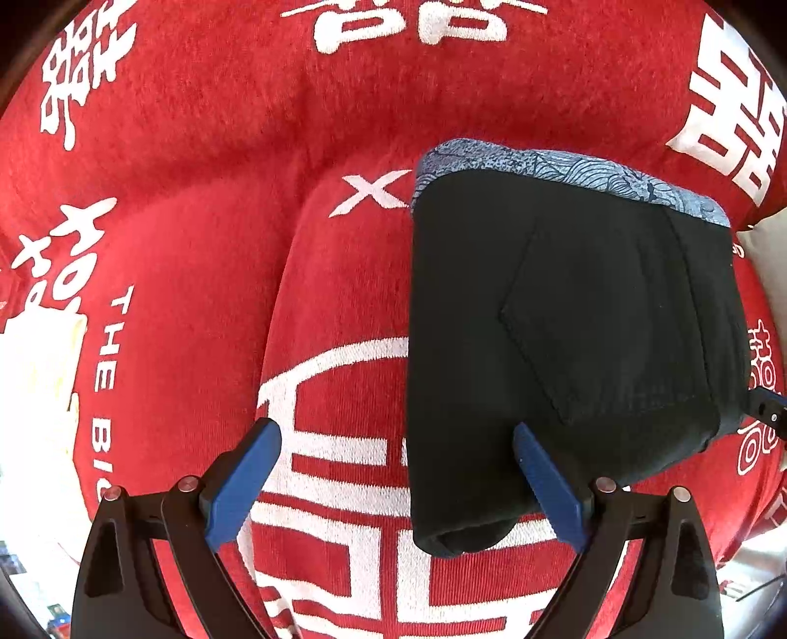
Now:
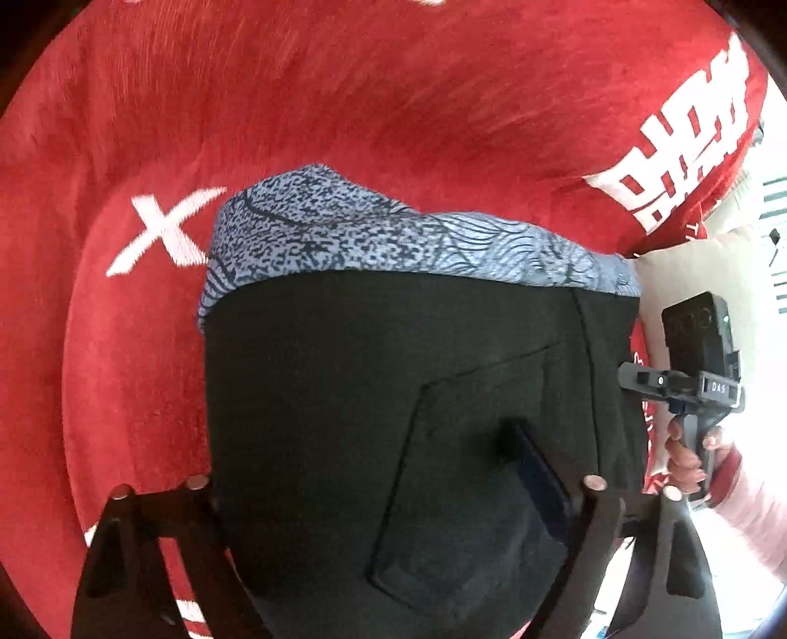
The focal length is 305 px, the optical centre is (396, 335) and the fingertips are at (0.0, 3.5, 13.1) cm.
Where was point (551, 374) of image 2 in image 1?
[648, 259]
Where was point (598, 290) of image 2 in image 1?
[685, 211]
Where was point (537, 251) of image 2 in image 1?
[620, 175]
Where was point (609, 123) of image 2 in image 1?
[658, 88]
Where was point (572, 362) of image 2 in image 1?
[665, 254]
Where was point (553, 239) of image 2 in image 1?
[634, 171]
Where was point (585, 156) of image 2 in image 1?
[658, 123]
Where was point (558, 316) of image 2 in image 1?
[650, 224]
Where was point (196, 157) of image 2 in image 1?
[387, 151]
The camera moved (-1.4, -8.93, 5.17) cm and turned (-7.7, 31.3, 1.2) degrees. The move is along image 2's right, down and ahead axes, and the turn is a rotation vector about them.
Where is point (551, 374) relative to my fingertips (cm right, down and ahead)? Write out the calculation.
Match in image 1: (648, 259)
Lens distortion: too large to triangulate
Estimated depth ≈ 11.9 cm
Right of the camera ≈ 6.7 cm
Down from the camera ≈ 1.7 cm
Offset = (right, down, depth) - fingertips = (6.7, 1.7, 11.9) - (0.0, 3.5, 13.1) = (6.7, -1.8, -1.2) cm
If I closed now, would that point be between the fingertips? no
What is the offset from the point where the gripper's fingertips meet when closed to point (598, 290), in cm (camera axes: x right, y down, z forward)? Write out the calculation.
Match in image 1: (685, 211)
Lens distortion: too large to triangulate
Estimated depth ≈ 15.4 cm
Right of the camera ≈ 12.3 cm
Down from the camera ≈ -2.7 cm
Offset = (right, down, depth) - fingertips = (12.3, -2.7, 15.4) - (0.0, 3.5, 13.1) = (12.3, -6.2, 2.3) cm
If I closed now, would that point be between the fingertips? no
